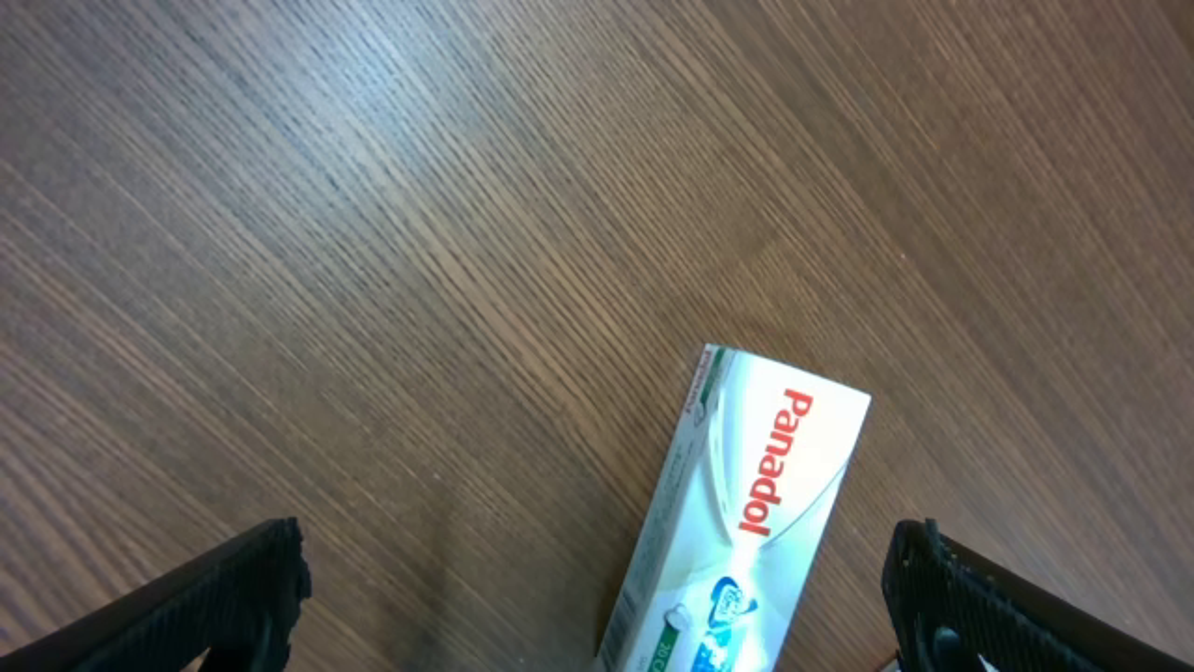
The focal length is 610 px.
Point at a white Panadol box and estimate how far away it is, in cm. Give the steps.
Pixel: (769, 426)
Edges: (652, 503), (812, 560)
Apparent size = sqrt((812 - 652)**2 + (560 - 503)**2) = 170 px
Physical size ~ 5.5 cm
Depth = focal length * physical size / apparent size = 610 * 5.5 / 170 = 19.7 cm
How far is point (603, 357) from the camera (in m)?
0.20
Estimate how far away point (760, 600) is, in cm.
19.4
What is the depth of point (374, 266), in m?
0.19
